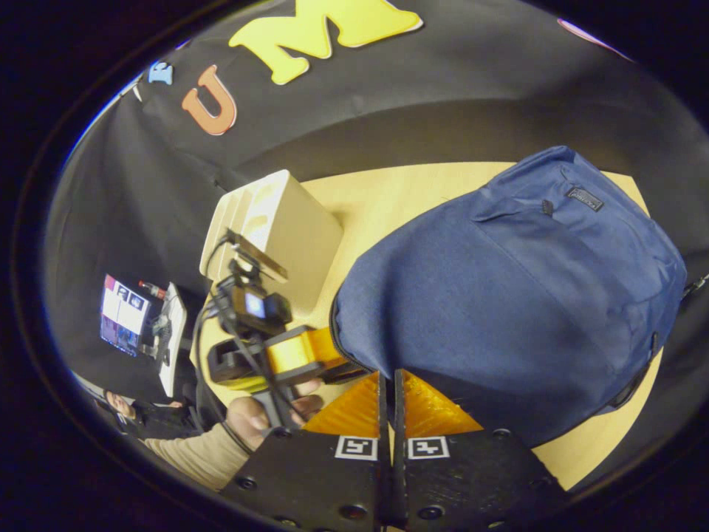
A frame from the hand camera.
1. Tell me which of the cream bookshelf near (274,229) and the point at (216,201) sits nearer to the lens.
the cream bookshelf near (274,229)
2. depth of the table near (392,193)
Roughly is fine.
47 centimeters
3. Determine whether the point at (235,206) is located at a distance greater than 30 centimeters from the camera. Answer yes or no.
yes
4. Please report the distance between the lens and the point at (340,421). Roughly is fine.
8 centimeters
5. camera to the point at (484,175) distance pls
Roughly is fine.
37 centimeters
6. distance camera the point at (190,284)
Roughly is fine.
107 centimeters
